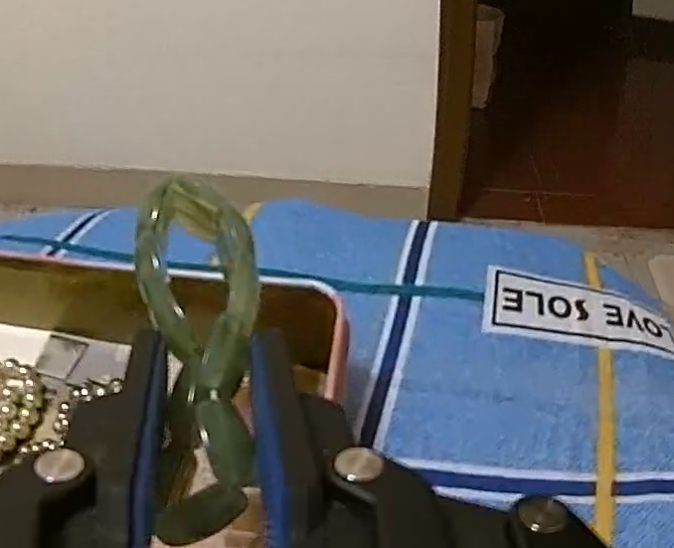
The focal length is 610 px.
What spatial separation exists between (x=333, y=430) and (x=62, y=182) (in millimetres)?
1424

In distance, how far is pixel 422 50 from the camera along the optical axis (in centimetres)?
110.3

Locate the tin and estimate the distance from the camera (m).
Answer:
[60,278], 0.188 m

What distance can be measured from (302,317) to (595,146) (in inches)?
68.94

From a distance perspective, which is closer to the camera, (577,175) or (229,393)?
(229,393)

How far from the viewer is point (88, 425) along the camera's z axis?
87mm

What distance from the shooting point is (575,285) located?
23.3cm

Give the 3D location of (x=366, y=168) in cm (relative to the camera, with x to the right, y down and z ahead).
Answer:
(6.4, -21.9, 127.5)

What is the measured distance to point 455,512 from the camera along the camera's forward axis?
79mm

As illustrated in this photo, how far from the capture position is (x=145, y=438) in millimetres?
85

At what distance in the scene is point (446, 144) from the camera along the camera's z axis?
1.231m

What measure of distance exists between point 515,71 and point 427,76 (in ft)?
4.046

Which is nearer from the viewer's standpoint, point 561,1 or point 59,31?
point 59,31

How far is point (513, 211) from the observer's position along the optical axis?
1414mm

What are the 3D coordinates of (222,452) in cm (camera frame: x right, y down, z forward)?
(-2.0, 3.2, 10.6)

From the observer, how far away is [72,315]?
20.3 cm

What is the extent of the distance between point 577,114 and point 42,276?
198.7 centimetres

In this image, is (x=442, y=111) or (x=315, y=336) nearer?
(x=315, y=336)
